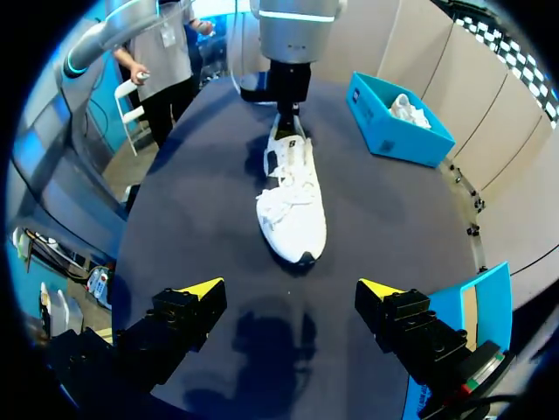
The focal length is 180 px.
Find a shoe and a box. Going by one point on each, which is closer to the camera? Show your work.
Shoe: at (290, 210), depth ≈ 28.3 cm
Box: at (393, 137), depth ≈ 42.4 cm
Depths: 28.3 < 42.4
Closer: shoe
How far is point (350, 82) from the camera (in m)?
0.58
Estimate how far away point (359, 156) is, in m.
0.47
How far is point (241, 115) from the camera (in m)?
0.52
